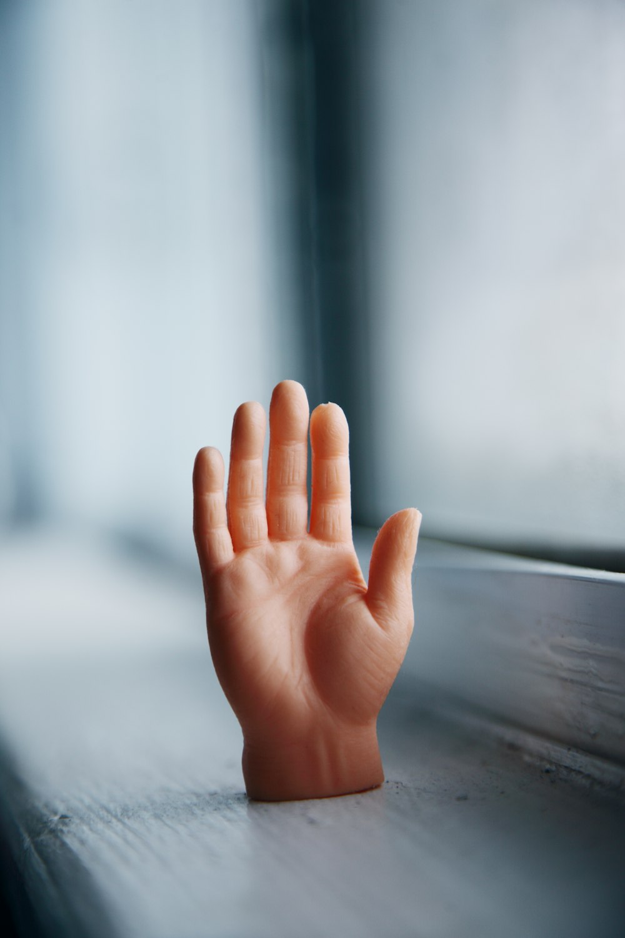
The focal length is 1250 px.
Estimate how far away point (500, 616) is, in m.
0.21
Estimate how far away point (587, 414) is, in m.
0.22
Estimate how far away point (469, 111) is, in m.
0.25
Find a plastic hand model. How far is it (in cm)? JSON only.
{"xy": [300, 600], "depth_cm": 18.2}
